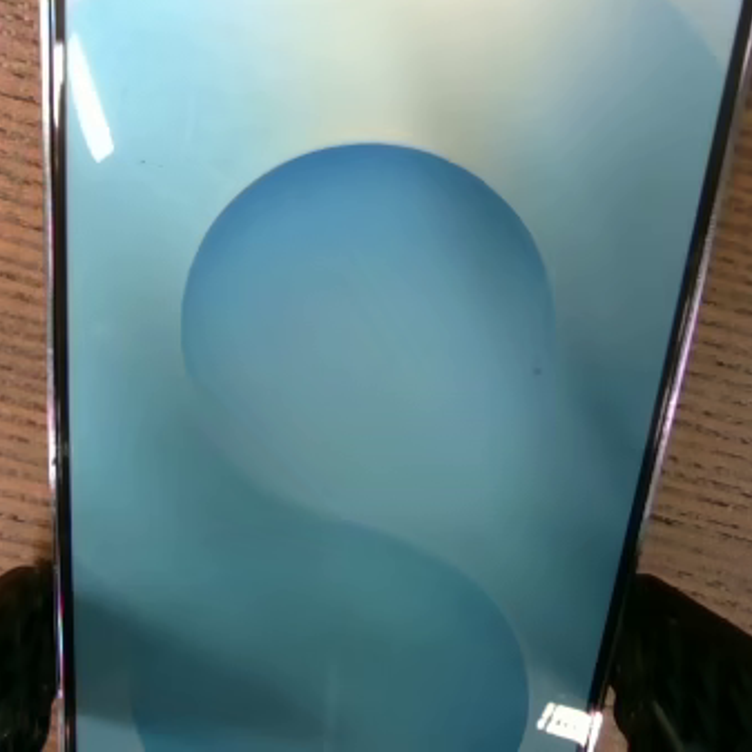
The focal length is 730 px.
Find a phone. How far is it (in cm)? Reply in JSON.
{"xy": [389, 141], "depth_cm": 7.8}
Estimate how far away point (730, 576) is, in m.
0.097
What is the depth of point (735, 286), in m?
0.086
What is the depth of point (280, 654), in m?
0.095
